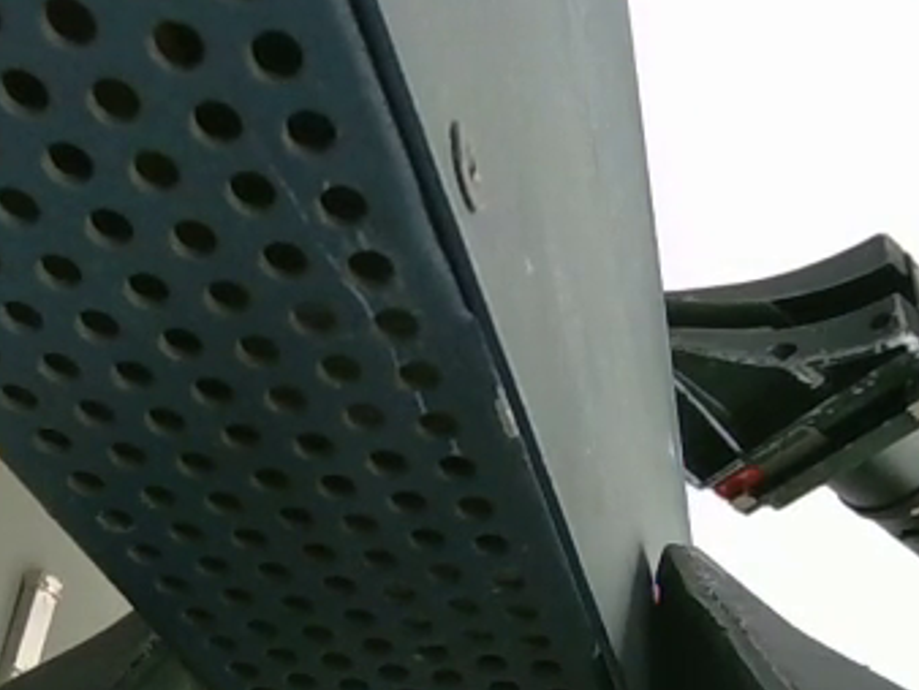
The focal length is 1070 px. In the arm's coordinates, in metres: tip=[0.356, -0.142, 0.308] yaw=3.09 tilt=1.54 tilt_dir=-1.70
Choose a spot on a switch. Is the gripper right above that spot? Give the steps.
Switch: at (110, 188)
Going straight down, the gripper lands at: (453, 570)
Gap right in the image ≈ -0.089 m
Gap up in the image ≈ -0.020 m (measured parallel to the ground, though from here the point appears above the landing spot)
Image right, in the arm's axes = (cos(yaw), sin(yaw)) = (cos(3.09), sin(3.09)) = (-0.999, 0.052)
Image up, in the arm's axes = (-sin(yaw), cos(yaw)) = (-0.052, -0.999)
Move = gap right × image right + gap up × image up = -0.089 × (-0.999, 0.052) + (-0.020) × (-0.052, -0.999) = (0.090, 0.015) m
Goal = tip + move = (0.356, -0.142) + (0.090, 0.015) = (0.446, -0.127) m
Distance to move = √(0.090² + 0.015²) = 0.091 m
Lined up (within 0.02 m)? 0.091 ≥ 0.02, so no
